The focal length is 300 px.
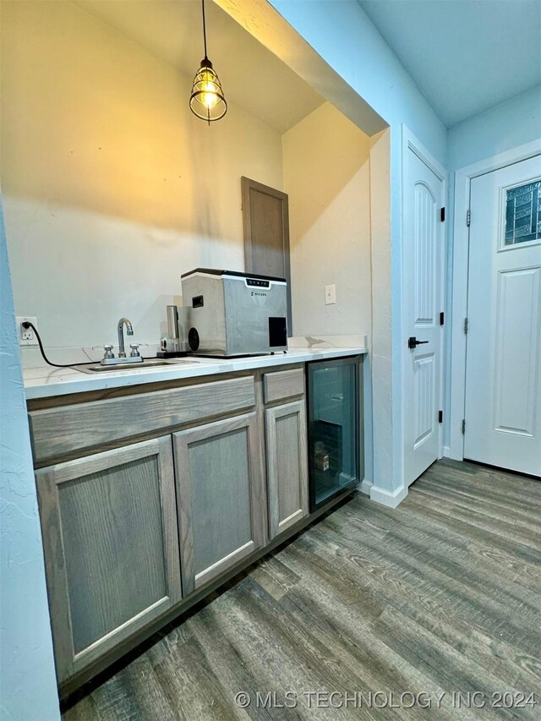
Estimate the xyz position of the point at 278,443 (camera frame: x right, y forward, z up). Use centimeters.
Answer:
(3, 127, -36)

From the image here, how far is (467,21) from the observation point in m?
1.33

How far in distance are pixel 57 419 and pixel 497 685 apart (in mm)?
1376

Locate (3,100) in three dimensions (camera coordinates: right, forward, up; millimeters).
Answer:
(-1015, 1129, 991)

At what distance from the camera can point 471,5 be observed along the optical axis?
49.6 inches

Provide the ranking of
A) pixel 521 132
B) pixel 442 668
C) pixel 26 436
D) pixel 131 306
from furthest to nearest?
pixel 521 132, pixel 131 306, pixel 442 668, pixel 26 436

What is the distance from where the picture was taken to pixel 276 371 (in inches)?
49.1

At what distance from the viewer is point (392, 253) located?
1548 mm

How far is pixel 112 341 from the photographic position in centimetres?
142

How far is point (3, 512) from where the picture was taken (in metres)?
0.58

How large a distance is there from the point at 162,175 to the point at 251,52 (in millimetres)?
743

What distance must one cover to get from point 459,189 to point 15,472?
8.91 feet

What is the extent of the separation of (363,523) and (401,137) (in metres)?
2.02

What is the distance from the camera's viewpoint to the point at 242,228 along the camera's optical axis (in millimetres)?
1917

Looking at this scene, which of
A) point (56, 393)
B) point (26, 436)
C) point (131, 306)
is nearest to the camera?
point (26, 436)

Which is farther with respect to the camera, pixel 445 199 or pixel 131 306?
pixel 445 199

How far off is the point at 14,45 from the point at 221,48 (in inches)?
34.3

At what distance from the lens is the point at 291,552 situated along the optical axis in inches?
53.2

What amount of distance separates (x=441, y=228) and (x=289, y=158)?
1.17 m

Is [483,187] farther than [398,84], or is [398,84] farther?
[483,187]

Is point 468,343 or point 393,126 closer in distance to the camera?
point 393,126

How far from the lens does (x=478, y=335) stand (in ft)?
6.73

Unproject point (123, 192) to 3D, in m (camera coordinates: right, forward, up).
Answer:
(-0.71, 1.43, 0.81)
